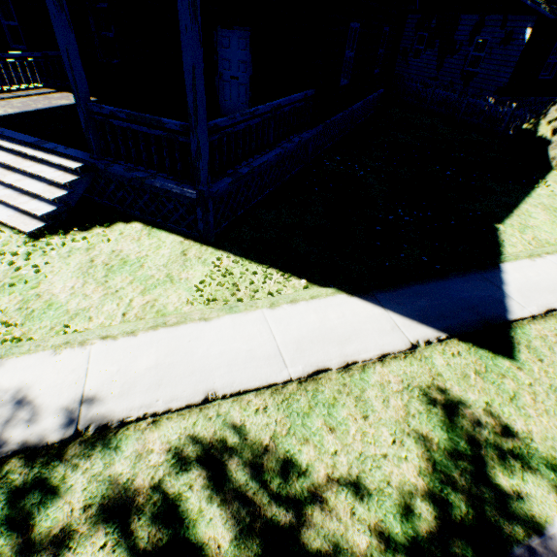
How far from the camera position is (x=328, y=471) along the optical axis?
3.00 metres

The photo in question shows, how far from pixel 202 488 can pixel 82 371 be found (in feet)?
6.28

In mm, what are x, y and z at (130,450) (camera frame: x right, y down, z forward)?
(-1404, 1624, 2981)

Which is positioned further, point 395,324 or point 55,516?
point 395,324

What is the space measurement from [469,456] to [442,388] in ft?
2.41

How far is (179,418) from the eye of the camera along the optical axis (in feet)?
10.6

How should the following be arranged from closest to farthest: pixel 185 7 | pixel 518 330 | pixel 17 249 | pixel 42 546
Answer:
pixel 42 546
pixel 185 7
pixel 518 330
pixel 17 249

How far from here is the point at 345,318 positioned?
4513 millimetres

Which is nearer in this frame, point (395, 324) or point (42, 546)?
point (42, 546)

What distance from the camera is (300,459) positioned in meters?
3.05

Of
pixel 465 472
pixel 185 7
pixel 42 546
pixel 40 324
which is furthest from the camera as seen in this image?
pixel 40 324

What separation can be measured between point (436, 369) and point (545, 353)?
1671mm

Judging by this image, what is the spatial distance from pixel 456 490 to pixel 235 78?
1018 centimetres

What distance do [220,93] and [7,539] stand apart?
10.3 m

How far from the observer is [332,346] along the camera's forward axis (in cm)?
411

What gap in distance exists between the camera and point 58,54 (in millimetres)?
10909

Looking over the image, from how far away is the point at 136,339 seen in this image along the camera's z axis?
13.0 feet

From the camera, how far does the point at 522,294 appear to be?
525 centimetres

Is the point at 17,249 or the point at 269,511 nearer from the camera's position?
the point at 269,511

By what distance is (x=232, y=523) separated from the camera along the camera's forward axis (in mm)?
2641

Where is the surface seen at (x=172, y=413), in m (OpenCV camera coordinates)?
(-1.11, 1.41, 3.28)

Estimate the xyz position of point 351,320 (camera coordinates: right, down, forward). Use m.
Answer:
(1.04, 0.60, 4.49)

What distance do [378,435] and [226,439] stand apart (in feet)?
5.10
